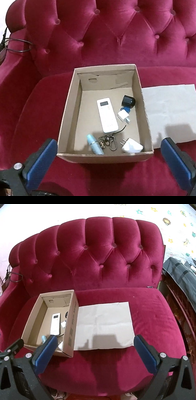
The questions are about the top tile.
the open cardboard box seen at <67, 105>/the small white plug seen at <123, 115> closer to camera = open cardboard box
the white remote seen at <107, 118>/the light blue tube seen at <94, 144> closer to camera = light blue tube
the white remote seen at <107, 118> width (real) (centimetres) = 4.8
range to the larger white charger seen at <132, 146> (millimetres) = 332
